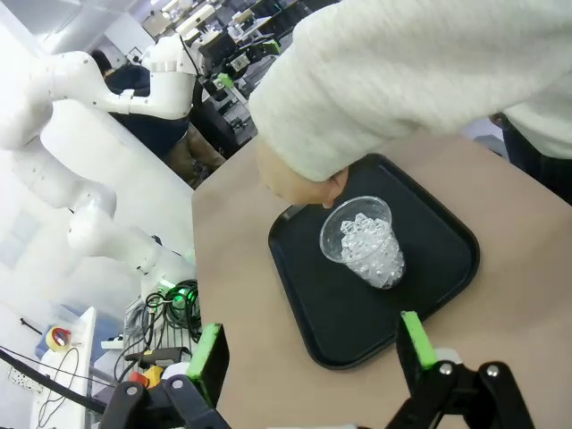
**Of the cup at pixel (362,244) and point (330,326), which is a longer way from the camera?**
point (330,326)

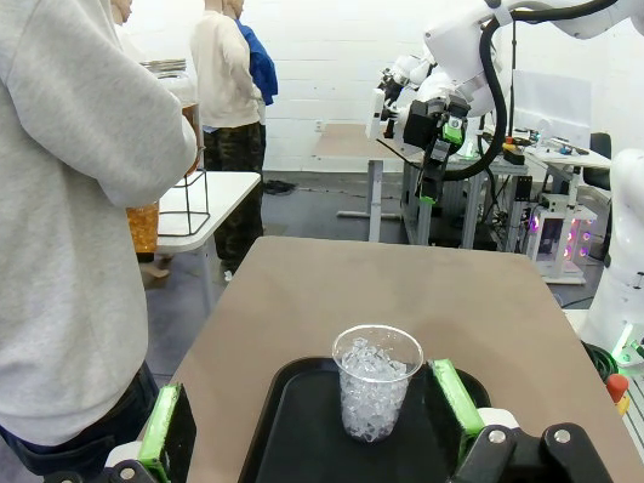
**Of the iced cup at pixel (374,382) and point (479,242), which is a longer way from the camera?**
point (479,242)

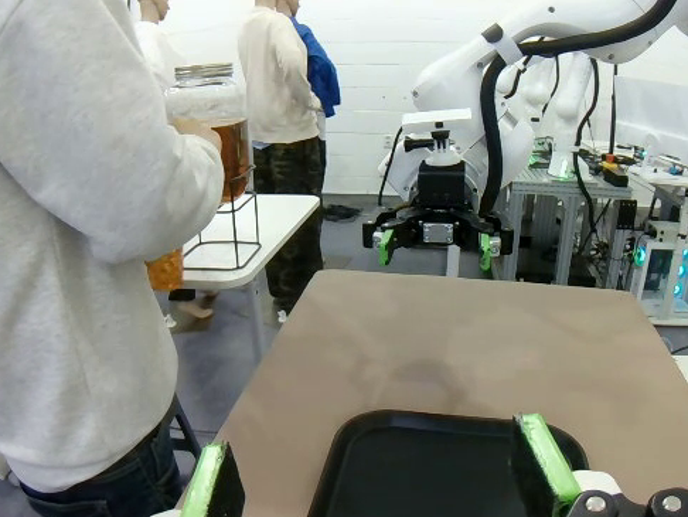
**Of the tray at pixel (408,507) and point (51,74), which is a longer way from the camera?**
the tray at pixel (408,507)

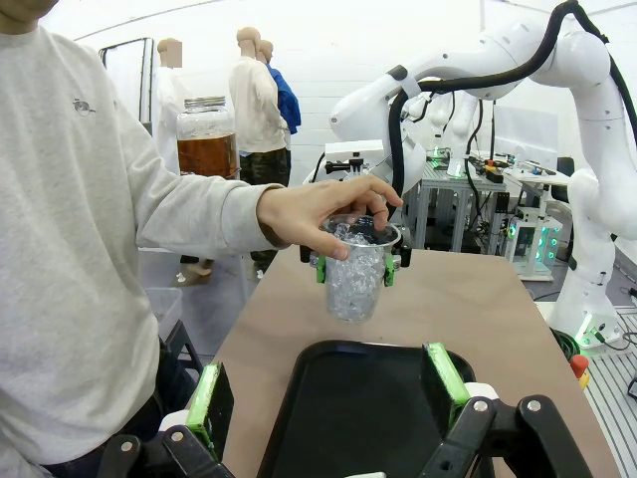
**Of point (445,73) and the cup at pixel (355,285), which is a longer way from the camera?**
point (445,73)

